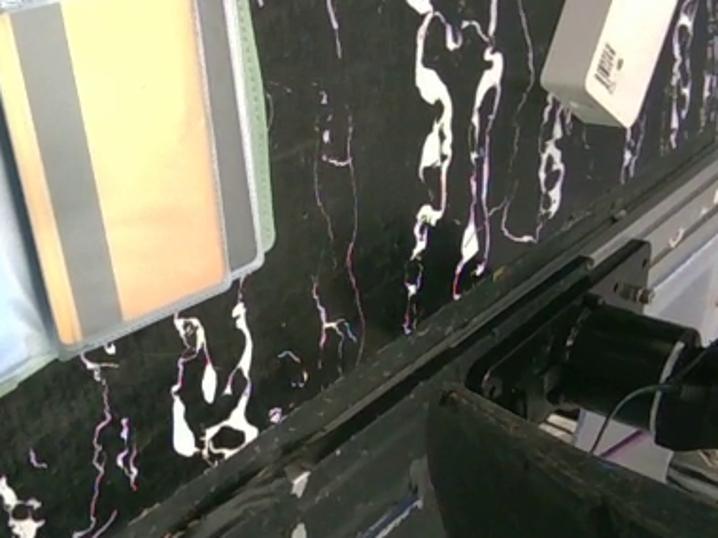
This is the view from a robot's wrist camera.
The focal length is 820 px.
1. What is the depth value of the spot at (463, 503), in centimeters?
I'd say 13.3 cm.
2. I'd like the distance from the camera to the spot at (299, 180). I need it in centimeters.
29.1 cm.
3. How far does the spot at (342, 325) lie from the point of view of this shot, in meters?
The depth is 0.335 m.
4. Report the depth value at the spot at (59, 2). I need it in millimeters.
That's 180 mm.
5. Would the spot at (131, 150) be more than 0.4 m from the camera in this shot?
No
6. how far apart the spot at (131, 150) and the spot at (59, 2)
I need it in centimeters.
Estimated: 4.1 cm.
